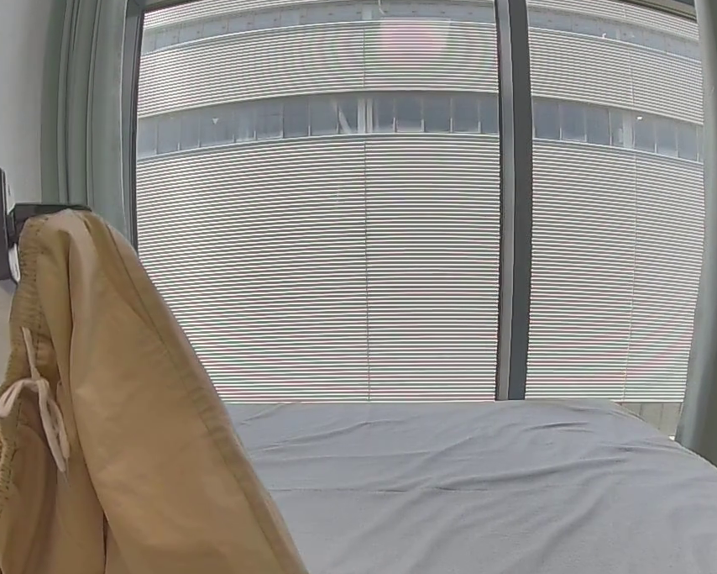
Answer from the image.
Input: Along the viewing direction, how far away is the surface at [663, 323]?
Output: 1.41 meters
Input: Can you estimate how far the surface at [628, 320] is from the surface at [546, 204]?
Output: 0.51 meters
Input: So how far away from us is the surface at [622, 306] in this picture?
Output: 1.43 meters
